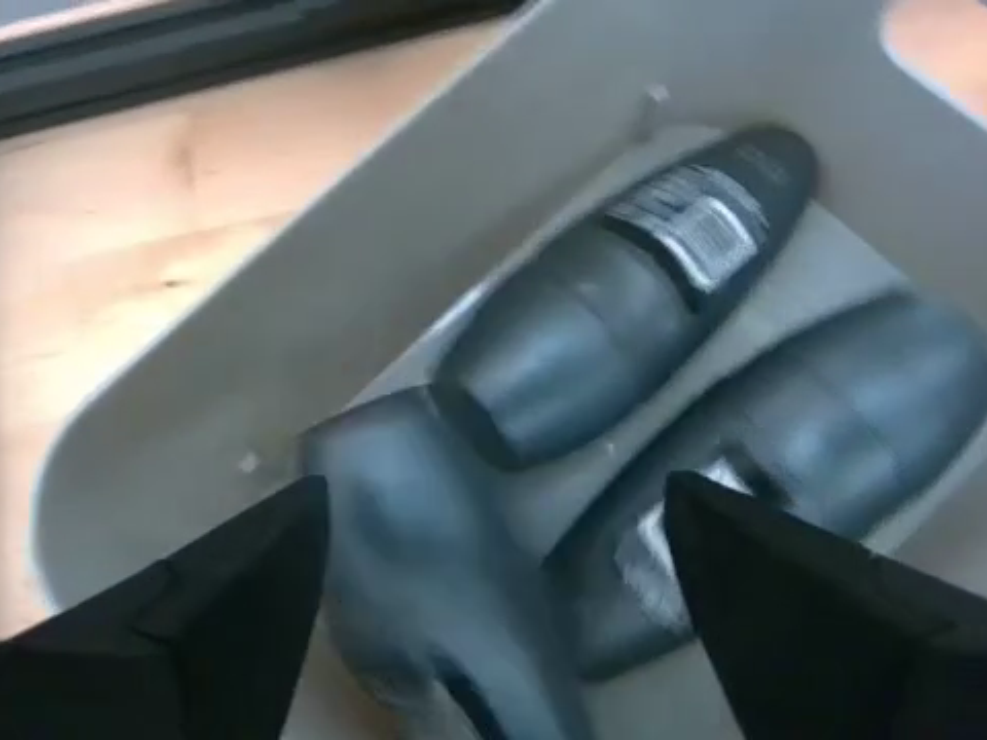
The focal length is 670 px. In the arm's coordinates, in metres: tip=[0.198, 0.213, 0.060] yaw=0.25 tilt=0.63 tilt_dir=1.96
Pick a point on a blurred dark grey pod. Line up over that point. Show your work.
Blurred dark grey pod: pixel (410, 539)
Going straight down, the gripper lands at: (507, 506)
Offset right in the image ≈ -0.019 m
Offset up in the image ≈ -0.006 m
Image right, in the arm's axes = (cos(yaw), sin(yaw)) = (cos(0.25), sin(0.25)) = (0.969, 0.247)
Image up, in the arm's axes = (-sin(yaw), cos(yaw)) = (-0.247, 0.969)
Move = offset right × image right + offset up × image up = -0.019 × (0.969, 0.247) + (-0.006) × (-0.247, 0.969) = (-0.017, -0.011) m
New position = tip + move = (0.198, 0.213) + (-0.017, -0.011) = (0.181, 0.202) m
Length of the move = √((-0.017)² + (-0.011)²) = 0.02025 m
Already lined up (within 0.02 m)? 0.02025 ≥ 0.02, so no
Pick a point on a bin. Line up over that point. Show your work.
Bin: pixel (196, 414)
Going straight down, the gripper lands at: (507, 506)
Offset right in the image ≈ -0.058 m
Offset up in the image ≈ 0.016 m
Image right, in the arm's axes = (cos(yaw), sin(yaw)) = (cos(0.25), sin(0.25)) = (0.969, 0.247)
Image up, in the arm's axes = (-sin(yaw), cos(yaw)) = (-0.247, 0.969)
Move = offset right × image right + offset up × image up = -0.058 × (0.969, 0.247) + 0.016 × (-0.247, 0.969) = (-0.060, 0.001) m
New position = tip + move = (0.198, 0.213) + (-0.060, 0.001) = (0.138, 0.214) m
Length of the move = √((-0.060)² + 0.001²) = 0.060 m
Already lined up (within 0.02 m)? 0.060 ≥ 0.02, so no
